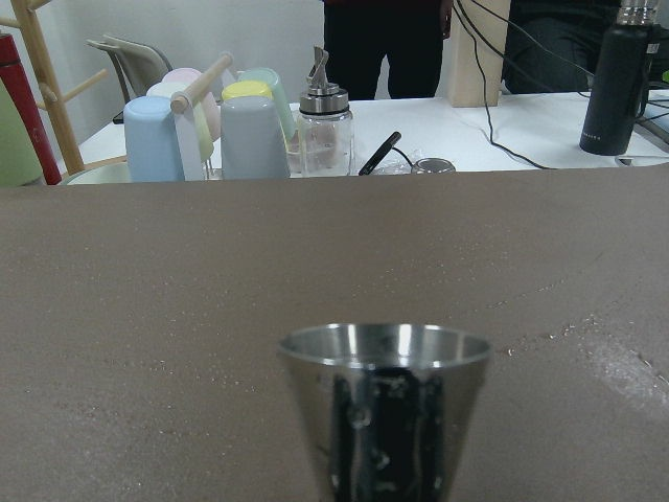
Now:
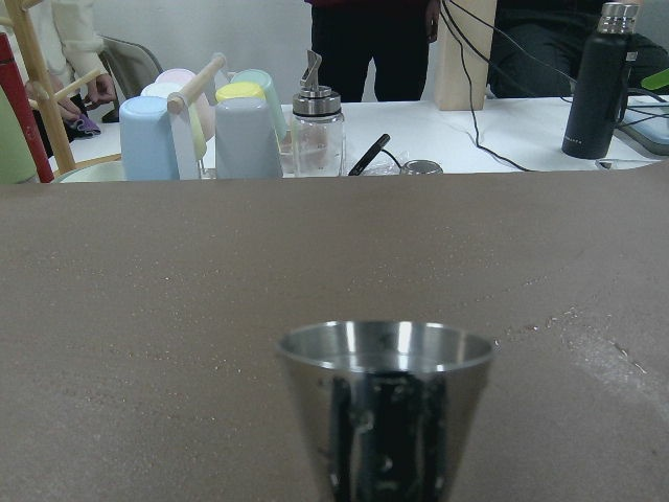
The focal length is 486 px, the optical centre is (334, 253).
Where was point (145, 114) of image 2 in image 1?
[149, 114]
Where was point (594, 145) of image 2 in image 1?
[613, 141]
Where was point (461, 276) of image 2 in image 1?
[472, 281]
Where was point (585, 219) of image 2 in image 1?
[605, 219]
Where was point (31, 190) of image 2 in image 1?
[34, 193]
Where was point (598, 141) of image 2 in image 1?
[617, 137]
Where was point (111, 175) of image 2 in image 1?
[117, 176]
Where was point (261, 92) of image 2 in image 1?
[268, 90]
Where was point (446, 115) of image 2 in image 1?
[460, 112]
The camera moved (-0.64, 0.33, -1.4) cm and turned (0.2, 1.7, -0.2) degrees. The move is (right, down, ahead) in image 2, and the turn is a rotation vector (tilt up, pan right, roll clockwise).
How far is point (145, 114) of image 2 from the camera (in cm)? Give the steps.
In image 1: (149, 114)
Lens distortion: small
Without the rotation = (149, 114) rotated by (-0.2, -1.7, 0.2) degrees = (133, 114)
Parallax in x = 133 - 145 = -12 px
Pixels from centre = 133 - 334 = -201 px
Depth = (focal length × move right - pixels from centre × move ahead) / parallax = (486 × (-0.64) - (-201) × (-1.4)) / (-12) = (-311.04 - 281.4) / (-12) = -592.44 / (-12) = 49.4 cm
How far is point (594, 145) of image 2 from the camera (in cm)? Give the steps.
In image 1: (613, 141)
Lens distortion: small
Without the rotation = (613, 141) rotated by (-0.2, -1.7, 0.2) degrees = (594, 146)
Parallax in y = 146 - 145 = 1 px, too small to triangulate
Depth by eye ≈ 77.3 cm
